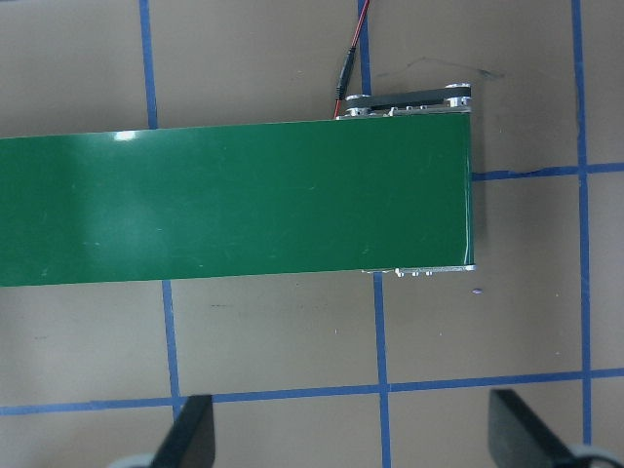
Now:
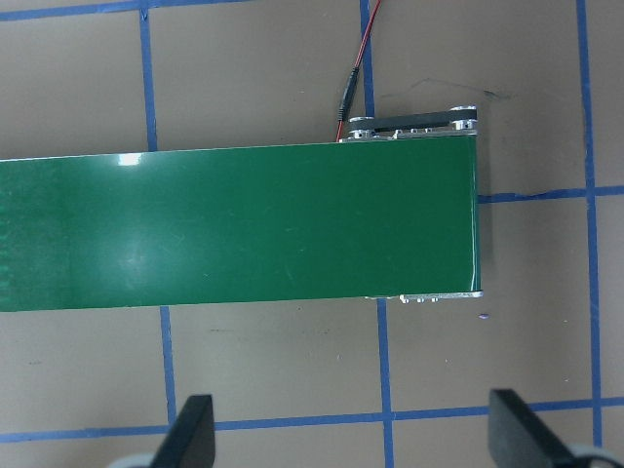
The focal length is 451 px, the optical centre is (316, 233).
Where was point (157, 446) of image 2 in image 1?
[160, 417]
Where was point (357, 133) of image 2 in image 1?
[354, 110]
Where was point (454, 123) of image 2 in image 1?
[449, 100]
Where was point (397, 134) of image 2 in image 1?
[393, 111]
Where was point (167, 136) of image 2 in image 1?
[167, 115]
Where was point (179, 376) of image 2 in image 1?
[181, 350]
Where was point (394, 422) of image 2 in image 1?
[390, 394]
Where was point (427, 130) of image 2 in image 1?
[422, 107]
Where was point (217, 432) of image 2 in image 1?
[219, 404]
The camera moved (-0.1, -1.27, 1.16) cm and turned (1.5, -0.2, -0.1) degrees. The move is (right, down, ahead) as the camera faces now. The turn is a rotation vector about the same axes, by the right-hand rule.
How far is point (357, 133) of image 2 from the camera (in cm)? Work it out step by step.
Match in image 1: (354, 110)
Lens distortion: small
Corrected for the turn = (354, 110) rotated by (-1.5, 0.2, 0.1) degrees = (356, 123)
Parallax in y = 123 - 133 = -10 px
Pixels from centre = 123 - 233 = -110 px
Depth = (focal length × move down - pixels from centre × move ahead) / parallax = (451 × (-1.27) - (-110) × 1.16) / (-10) = (-572.77 - (-127.6)) / (-10) = -445.17 / (-10) = 44.5 cm
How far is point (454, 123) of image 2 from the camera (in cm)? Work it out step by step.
Match in image 1: (449, 100)
Lens distortion: small
Corrected for the turn = (449, 100) rotated by (-1.5, 0.2, 0.1) degrees = (450, 113)
Parallax in y = 113 - 123 = -10 px
Pixels from centre = 113 - 233 = -120 px
Depth = (focal length × move down - pixels from centre × move ahead) / parallax = (451 × (-1.27) - (-120) × 1.16) / (-10) = (-572.77 - (-139.2)) / (-10) = -433.57 / (-10) = 43.4 cm
